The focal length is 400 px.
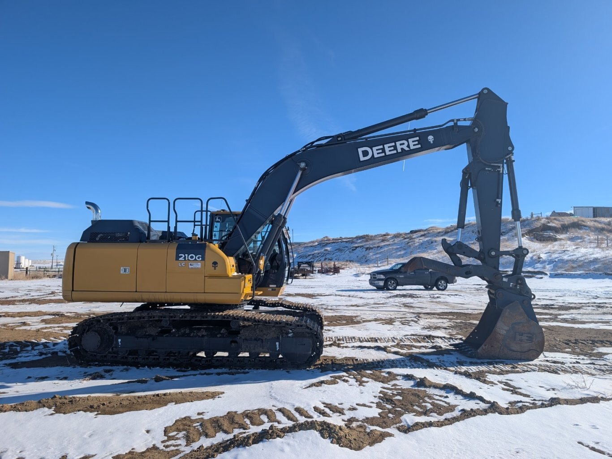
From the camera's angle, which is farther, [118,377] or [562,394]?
[118,377]

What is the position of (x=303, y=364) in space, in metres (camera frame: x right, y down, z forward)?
(-0.05, 2.29, 6.82)

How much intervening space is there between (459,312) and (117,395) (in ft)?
39.4

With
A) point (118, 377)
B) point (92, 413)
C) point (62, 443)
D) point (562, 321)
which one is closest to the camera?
point (62, 443)

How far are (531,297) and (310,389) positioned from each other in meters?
4.79

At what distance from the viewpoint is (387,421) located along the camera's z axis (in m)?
4.51

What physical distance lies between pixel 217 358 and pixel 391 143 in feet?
17.1

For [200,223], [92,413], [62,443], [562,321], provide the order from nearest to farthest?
[62,443] → [92,413] → [200,223] → [562,321]

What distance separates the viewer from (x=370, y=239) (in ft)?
251

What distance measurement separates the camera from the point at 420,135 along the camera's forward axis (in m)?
8.08

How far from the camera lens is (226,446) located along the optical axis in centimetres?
385

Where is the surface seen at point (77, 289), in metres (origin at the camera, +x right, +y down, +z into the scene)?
(-3.97, 1.04, 6.99)

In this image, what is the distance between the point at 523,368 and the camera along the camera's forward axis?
6.73m

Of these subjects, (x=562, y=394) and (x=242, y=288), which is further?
(x=242, y=288)

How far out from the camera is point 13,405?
16.2 feet

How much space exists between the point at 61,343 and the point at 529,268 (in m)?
37.9

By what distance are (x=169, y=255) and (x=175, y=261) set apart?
160 mm

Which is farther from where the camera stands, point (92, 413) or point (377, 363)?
point (377, 363)

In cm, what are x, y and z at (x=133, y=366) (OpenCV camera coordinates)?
(-301, 238, 701)

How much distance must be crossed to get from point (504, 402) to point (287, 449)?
2986 millimetres

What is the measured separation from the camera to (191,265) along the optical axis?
6852mm

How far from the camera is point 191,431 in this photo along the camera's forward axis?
4227 mm

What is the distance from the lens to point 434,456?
3.71m
